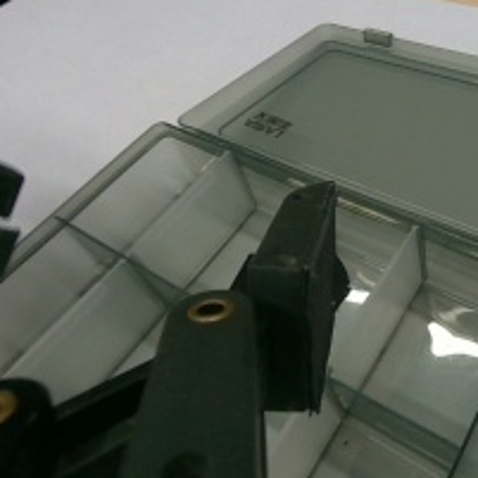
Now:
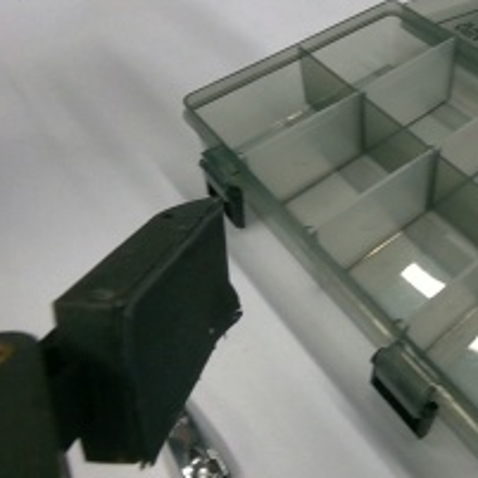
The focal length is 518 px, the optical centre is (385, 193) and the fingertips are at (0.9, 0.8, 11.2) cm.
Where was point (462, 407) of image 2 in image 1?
out of view
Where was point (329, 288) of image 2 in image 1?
out of view
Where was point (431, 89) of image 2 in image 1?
[229, 206]
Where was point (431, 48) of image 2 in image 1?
[207, 171]
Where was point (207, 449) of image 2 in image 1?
out of view
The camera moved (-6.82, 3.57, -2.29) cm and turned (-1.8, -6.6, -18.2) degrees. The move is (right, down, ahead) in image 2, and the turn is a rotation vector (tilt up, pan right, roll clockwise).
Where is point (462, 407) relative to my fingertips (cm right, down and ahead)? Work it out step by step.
Same point in image 1: out of view, so can't triangulate
Estimated depth ≈ 15.2 cm
Right of the camera = (x - centre x) · depth / focal length = (462 - 385) · 15.2 / 518 = 2.3 cm
Down from the camera = (y - centre y) · depth / focal length = (407 - 193) · 15.2 / 518 = 6.3 cm
Offset = (right, down, depth) - fingertips = (2.3, 6.3, 15.2) - (0.9, 0.8, 11.2) = (1.4, 5.5, 4.0) cm
Between the fingers? no
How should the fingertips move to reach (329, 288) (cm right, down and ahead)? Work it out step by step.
Same point in image 1: out of view, so can't triangulate
Estimated depth ≈ 20.0 cm
Right of the camera = (x - centre x) · depth / focal length = (329 - 385) · 20.0 / 518 = -2.2 cm
Down from the camera = (y - centre y) · depth / focal length = (288 - 193) · 20.0 / 518 = 3.7 cm
Offset = (right, down, depth) - fingertips = (-2.2, 3.7, 20.0) - (0.9, 0.8, 11.2) = (-3.1, 2.9, 8.8) cm
Between the fingers? no
